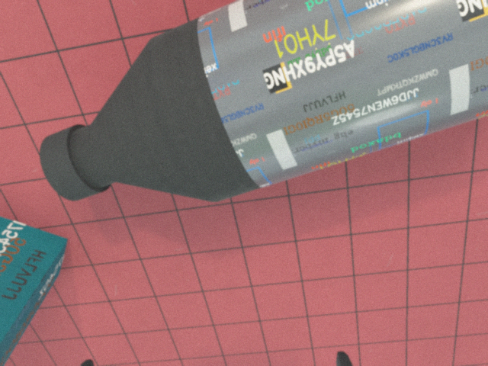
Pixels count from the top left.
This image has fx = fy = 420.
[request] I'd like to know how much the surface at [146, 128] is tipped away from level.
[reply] 36 deg
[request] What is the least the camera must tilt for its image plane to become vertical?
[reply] 59 deg
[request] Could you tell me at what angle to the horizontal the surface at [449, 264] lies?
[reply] 0 deg
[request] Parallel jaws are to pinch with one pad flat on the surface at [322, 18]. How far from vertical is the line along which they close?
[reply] 44 deg
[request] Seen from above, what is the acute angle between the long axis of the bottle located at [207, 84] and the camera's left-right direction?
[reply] 22 deg
